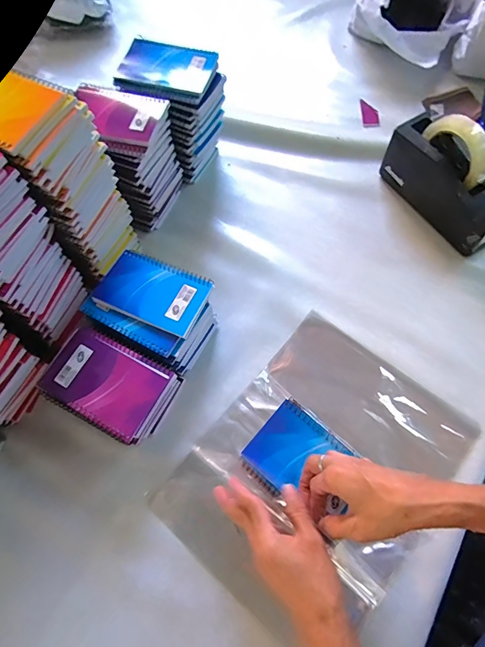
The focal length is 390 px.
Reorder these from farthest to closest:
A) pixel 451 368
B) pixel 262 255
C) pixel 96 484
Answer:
pixel 262 255 > pixel 451 368 > pixel 96 484

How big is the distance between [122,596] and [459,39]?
1043 millimetres

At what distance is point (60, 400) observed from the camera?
442 millimetres

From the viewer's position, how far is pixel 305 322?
0.551m

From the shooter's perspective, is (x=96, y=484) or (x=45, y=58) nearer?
(x=96, y=484)

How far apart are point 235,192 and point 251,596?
57.2 cm

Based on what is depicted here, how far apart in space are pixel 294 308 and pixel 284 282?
0.045 m

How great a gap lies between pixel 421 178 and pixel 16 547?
2.369 ft

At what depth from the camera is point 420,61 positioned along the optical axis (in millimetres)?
727

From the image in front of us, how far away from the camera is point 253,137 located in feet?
2.286

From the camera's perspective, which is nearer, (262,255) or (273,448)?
(273,448)

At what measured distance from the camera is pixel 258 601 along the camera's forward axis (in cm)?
41.6

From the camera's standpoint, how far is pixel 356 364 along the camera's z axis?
1.716 feet

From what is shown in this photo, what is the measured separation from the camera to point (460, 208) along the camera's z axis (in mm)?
549

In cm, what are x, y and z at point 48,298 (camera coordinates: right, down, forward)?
(-24.0, -3.1, 48.4)

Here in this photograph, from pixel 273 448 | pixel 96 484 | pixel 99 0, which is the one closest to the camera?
pixel 273 448

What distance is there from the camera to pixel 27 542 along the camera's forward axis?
1.498 feet

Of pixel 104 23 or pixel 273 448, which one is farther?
pixel 104 23

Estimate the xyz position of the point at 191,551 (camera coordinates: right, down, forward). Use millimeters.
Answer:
(-58, 259, 443)

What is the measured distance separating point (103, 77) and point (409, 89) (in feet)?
1.971

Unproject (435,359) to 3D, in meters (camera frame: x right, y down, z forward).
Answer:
(0.260, 0.048, 0.526)

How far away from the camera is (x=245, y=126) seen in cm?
69.0

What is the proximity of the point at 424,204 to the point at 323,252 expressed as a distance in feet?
0.562
